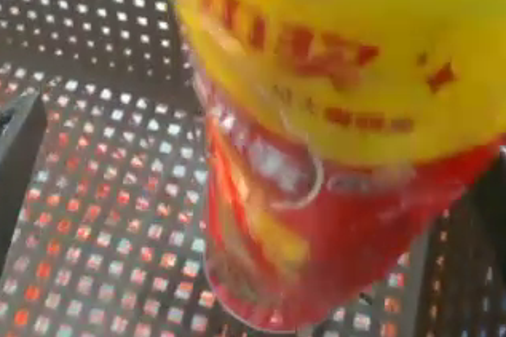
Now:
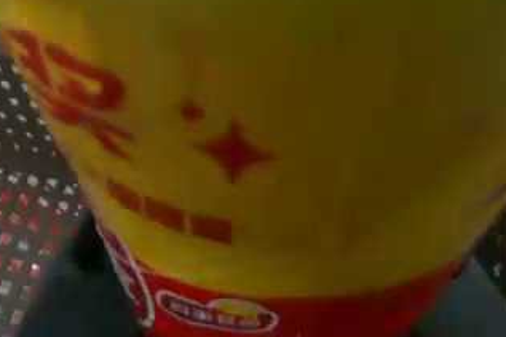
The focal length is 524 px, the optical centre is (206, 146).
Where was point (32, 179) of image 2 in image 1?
[87, 90]
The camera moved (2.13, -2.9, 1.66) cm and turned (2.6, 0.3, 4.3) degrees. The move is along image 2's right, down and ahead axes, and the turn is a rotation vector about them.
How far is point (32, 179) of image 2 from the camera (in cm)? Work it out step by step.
Match in image 1: (87, 90)
Lens distortion: small
Without the rotation = (87, 90) rotated by (-2.6, -0.3, -4.3) degrees = (82, 123)
Disparity in y = 123 − 179 = -56 px
Pixels from centre = 123 − 146 = -23 px
Depth = (focal length × move down − pixels from centre × move ahead) / disparity = (524 × (-2.9) − (-23) × 1.66) / (-56) = (-1519.6 − (-38.18)) / (-56) = -1481.42 / (-56) = 26.5 cm
